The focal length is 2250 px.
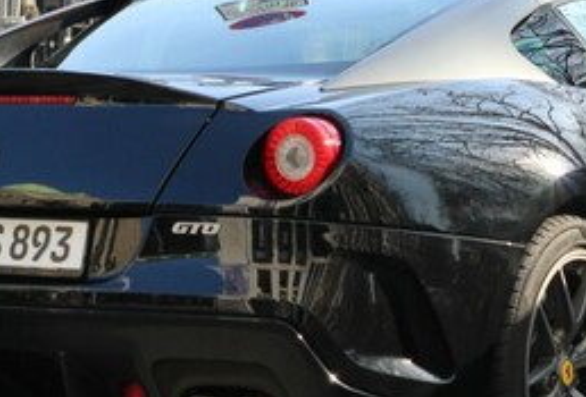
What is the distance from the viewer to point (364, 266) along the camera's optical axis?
181 inches

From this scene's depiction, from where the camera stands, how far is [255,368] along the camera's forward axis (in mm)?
4531

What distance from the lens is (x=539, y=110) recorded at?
16.8 feet

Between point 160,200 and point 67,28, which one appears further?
point 67,28

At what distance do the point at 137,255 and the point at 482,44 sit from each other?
3.60 ft

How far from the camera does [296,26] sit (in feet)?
17.6

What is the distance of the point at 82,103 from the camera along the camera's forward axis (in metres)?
4.78

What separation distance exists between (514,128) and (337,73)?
0.42 meters

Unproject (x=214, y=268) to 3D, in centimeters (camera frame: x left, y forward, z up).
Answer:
(16, 454, -14)

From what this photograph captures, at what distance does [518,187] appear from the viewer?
492 centimetres

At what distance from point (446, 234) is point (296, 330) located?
430 mm

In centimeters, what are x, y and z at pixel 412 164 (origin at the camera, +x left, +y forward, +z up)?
(-25, 472, 7)

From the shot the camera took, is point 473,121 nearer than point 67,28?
Yes

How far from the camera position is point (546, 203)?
4.98 meters

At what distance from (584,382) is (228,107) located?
113cm

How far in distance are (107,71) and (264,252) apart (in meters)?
0.97

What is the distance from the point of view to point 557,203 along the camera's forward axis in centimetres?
501

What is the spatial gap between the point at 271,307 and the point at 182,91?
0.52 metres

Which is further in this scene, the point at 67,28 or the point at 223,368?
the point at 67,28

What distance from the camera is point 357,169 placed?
15.1ft

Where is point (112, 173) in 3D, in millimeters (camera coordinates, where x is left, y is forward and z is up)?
(371, 4651, 52)
